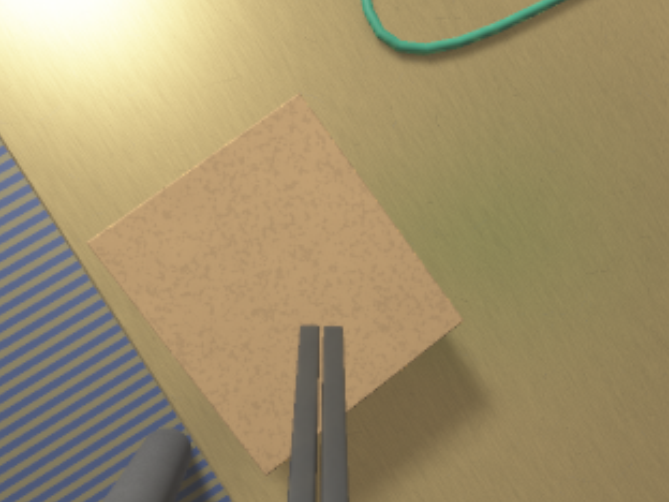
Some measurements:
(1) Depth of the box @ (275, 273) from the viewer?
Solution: 21.4 cm.
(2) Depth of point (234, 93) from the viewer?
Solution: 26.2 cm.
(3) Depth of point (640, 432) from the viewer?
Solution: 29.0 cm.
